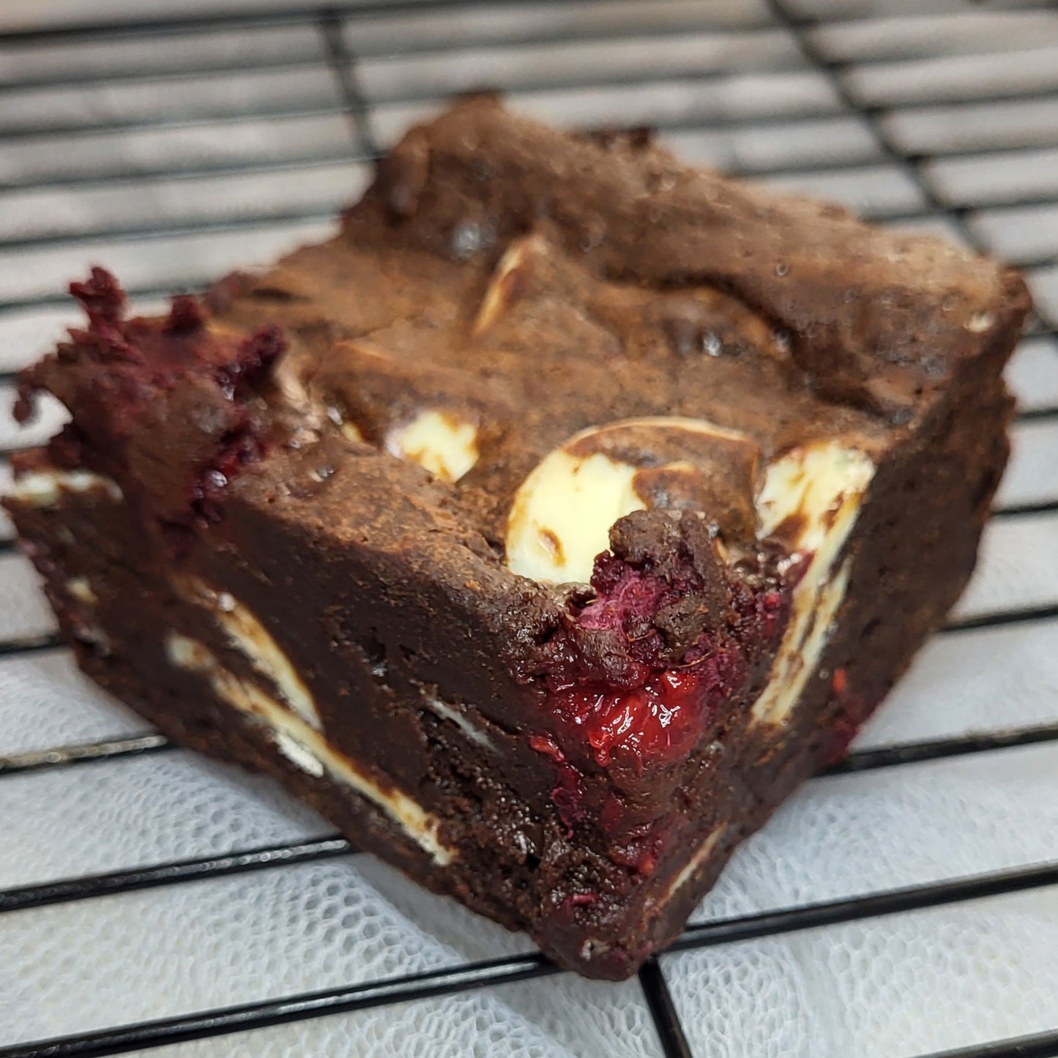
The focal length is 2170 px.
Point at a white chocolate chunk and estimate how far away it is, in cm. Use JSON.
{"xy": [820, 534], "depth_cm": 15.0}
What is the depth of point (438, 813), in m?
0.157
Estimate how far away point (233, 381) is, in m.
0.156
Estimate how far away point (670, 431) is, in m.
0.151
